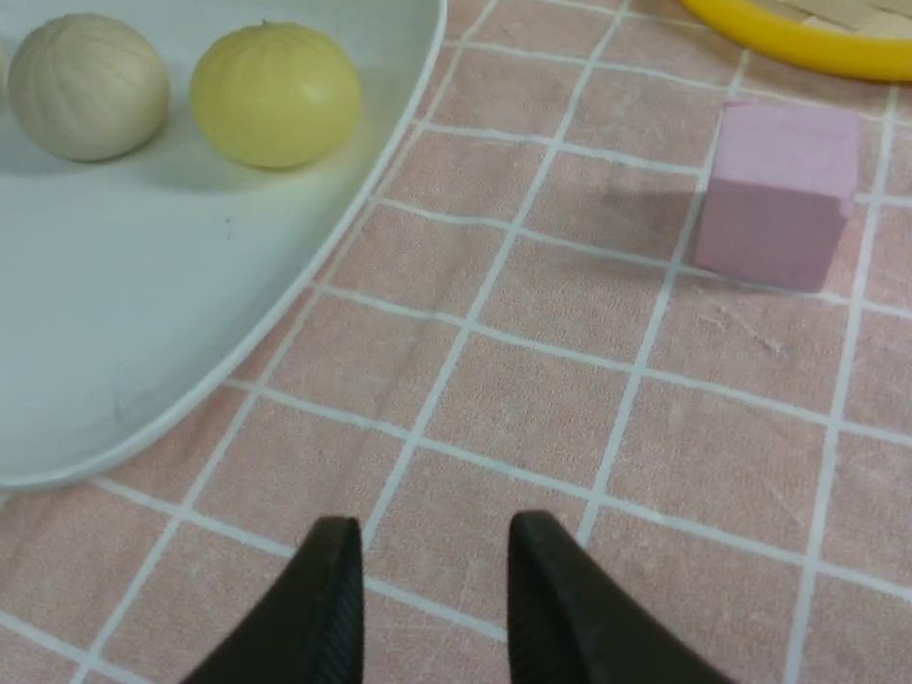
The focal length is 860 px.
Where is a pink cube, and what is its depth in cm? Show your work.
Pixel: (782, 185)
Edge pixels: (763, 283), (798, 106)
Size in pixels = sqrt((798 - 763)^2 + (283 - 106)^2) = 180 px
True size: about 4.8 cm
Distance = focal length * true size / size in pixels = 860 * 4.8 / 180 = 22.9 cm
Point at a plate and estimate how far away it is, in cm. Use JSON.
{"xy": [21, 297], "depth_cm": 27.0}
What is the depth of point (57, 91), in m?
0.281
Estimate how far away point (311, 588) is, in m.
0.094
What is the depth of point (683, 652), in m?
0.081
